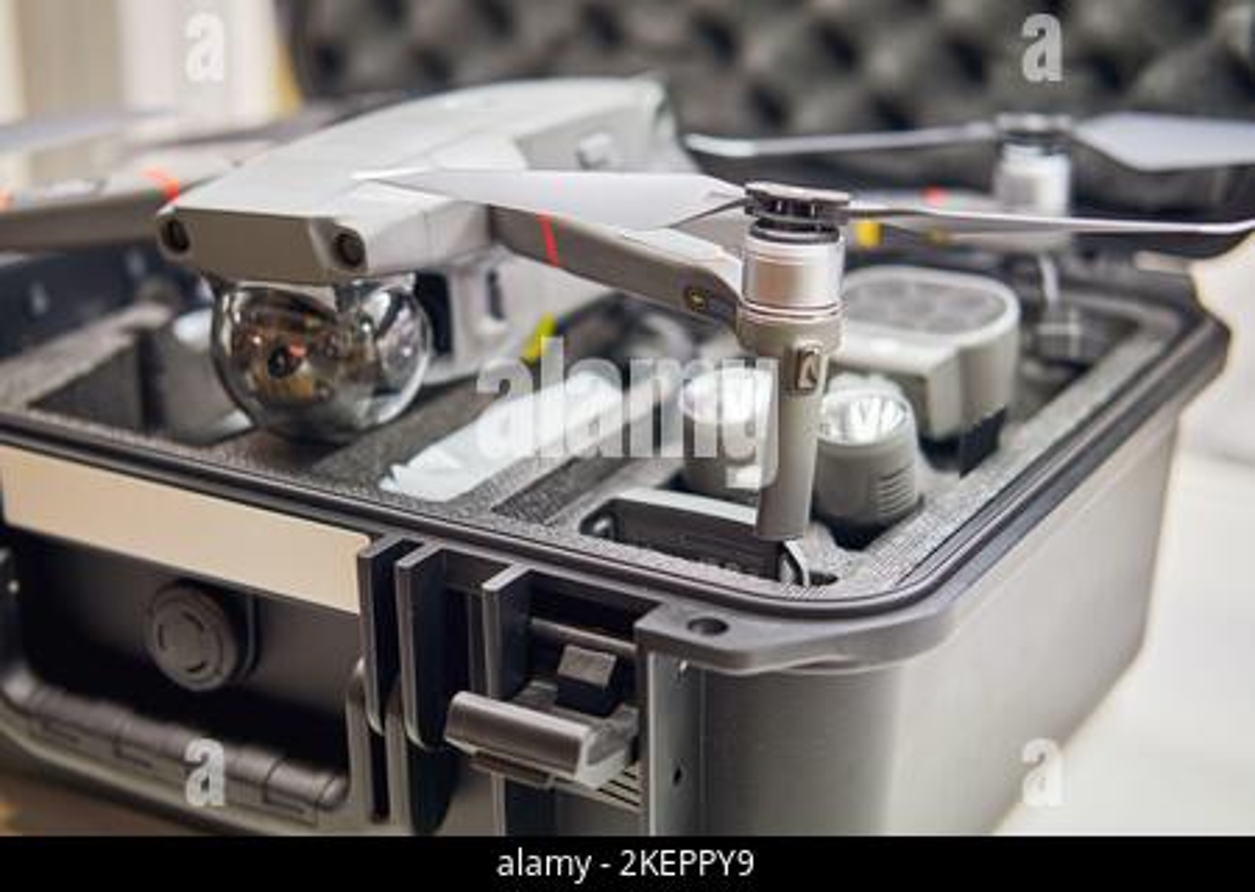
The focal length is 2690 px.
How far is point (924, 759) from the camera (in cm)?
73.6
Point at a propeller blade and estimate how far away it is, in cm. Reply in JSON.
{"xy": [578, 193], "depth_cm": 69.1}
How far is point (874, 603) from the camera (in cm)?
68.7
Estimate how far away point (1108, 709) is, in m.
0.881
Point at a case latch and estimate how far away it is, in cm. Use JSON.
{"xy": [553, 726], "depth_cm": 68.0}
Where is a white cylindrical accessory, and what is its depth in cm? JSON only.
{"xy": [865, 458], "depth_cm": 74.3}
